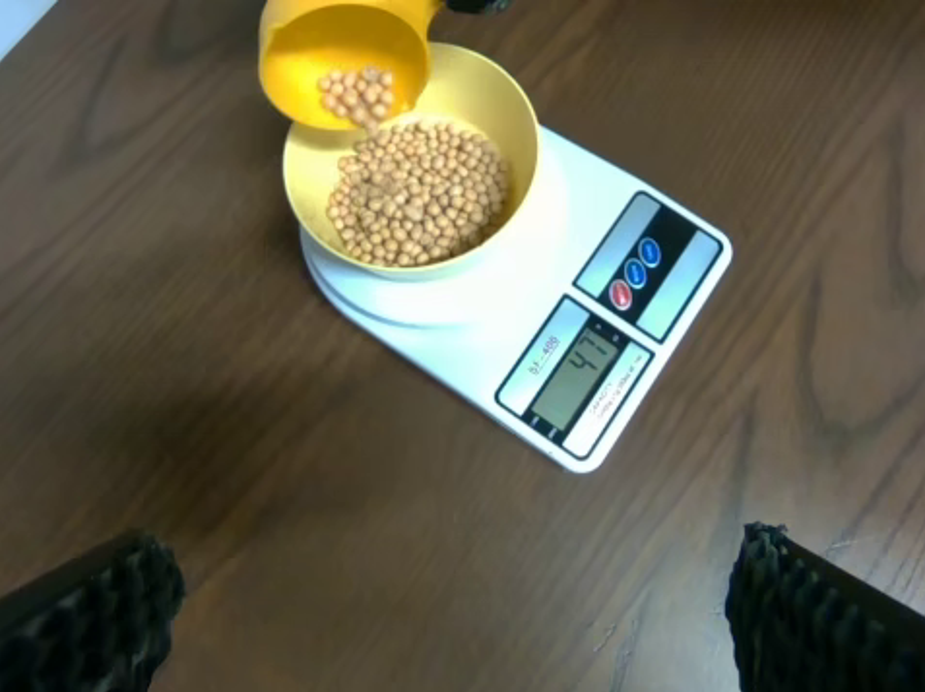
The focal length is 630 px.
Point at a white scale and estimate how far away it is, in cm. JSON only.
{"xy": [545, 332], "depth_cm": 31.9}
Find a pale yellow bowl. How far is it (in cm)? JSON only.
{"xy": [474, 95], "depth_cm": 31.5}
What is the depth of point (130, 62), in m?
0.423
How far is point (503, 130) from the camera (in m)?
0.314
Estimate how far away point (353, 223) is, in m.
0.314
